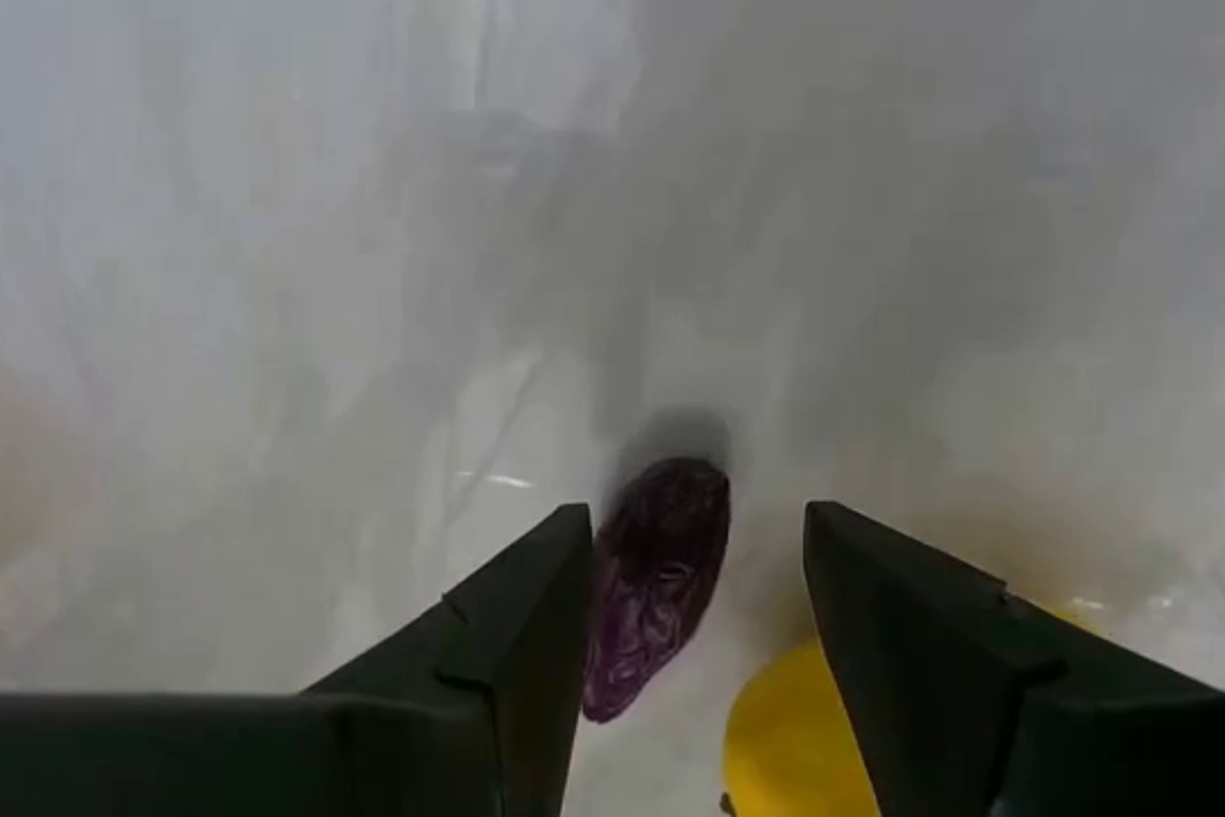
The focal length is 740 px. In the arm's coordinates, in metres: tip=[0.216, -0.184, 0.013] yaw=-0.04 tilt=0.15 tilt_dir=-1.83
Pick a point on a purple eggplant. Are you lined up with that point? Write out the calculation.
Purple eggplant: pixel (668, 525)
Spot straight below the gripper: (692, 523)
Offset right in the picture ≈ -0.004 m
Offset up in the picture ≈ 0.000 m
Picture right, in the arm's axes = (cos(yaw), sin(yaw)) = (cos(-0.04), sin(-0.04)) = (0.999, -0.040)
Picture up, in the arm's axes = (-sin(yaw), cos(yaw)) = (0.040, 0.999)
Move = offset right · picture right + offset up · picture up = -0.004 · (0.999, -0.040) + 0.000 · (0.040, 0.999) = (-0.004, 0.000) m
New position = tip + move = (0.216, -0.184) + (-0.004, 0.000) = (0.212, -0.184) m
Distance to move = √((-0.004)² + 0.000²) = 0.004 m
Lined up (within 0.02 m)? 0.004 < 0.02, so yes
